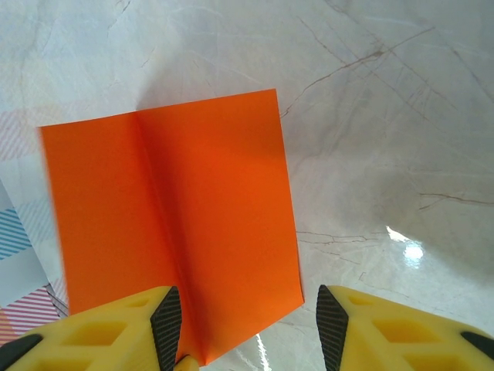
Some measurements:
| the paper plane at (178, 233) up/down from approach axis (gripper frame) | down: 2.7 cm |
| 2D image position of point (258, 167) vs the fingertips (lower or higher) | higher |
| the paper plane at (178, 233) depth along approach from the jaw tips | 7.5 cm |
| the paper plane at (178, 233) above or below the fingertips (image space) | above |
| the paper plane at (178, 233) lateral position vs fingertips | left: 3.9 cm |
